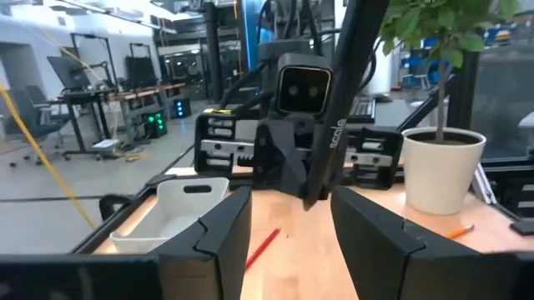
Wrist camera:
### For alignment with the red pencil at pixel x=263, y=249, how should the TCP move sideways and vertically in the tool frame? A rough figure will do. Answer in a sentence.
The end effector points straight at the red pencil at pixel x=263, y=249 after shifting 0.02 metres left and 0.24 metres down.

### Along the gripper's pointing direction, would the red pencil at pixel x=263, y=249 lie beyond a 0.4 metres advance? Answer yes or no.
no

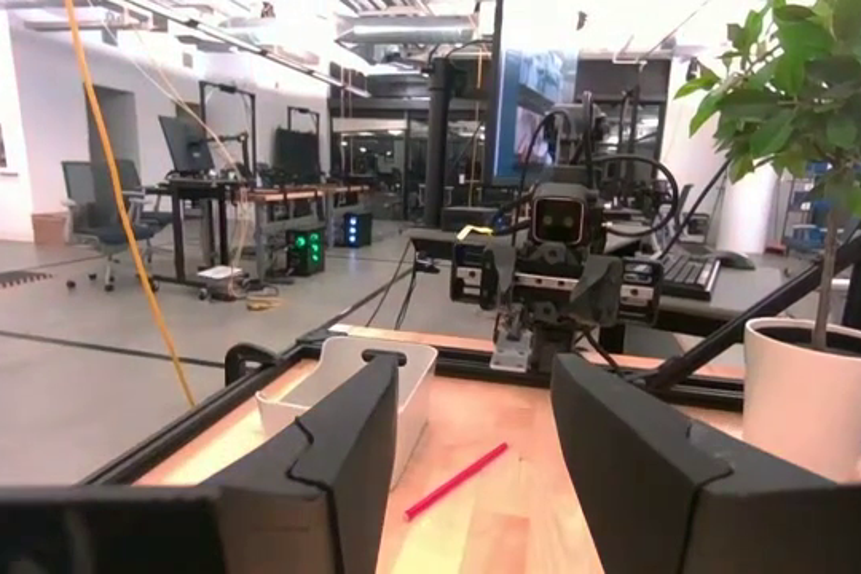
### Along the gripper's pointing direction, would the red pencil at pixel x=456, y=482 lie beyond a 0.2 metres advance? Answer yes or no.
yes

